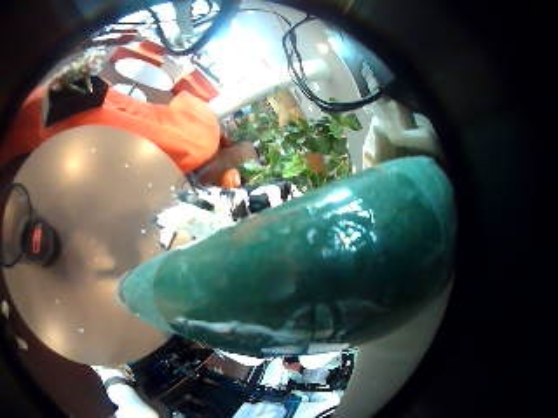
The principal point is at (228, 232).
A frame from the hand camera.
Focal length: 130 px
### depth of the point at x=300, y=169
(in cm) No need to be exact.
~85 centimeters

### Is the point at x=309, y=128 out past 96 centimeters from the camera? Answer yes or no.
yes

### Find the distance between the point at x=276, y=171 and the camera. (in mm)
~1040 millimeters

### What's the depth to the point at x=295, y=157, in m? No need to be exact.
~0.85 meters

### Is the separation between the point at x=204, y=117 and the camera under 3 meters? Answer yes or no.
yes

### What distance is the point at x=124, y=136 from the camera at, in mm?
~380 millimeters

